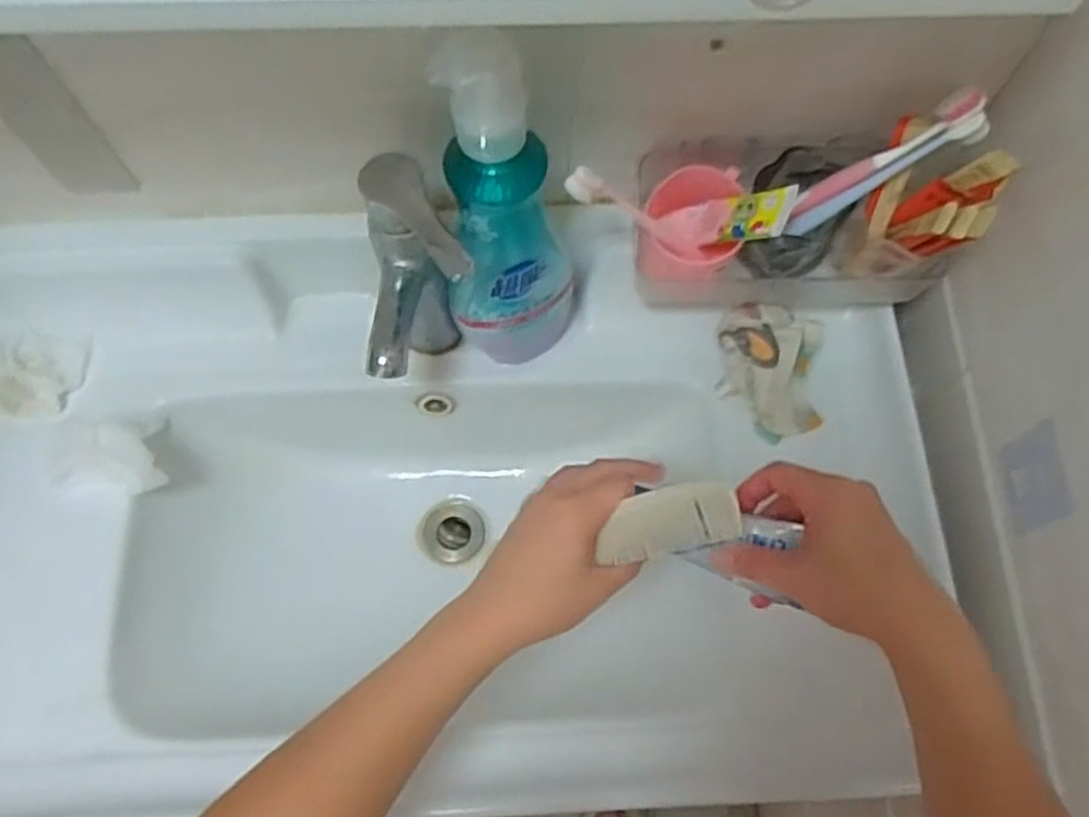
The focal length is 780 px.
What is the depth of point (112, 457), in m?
0.622
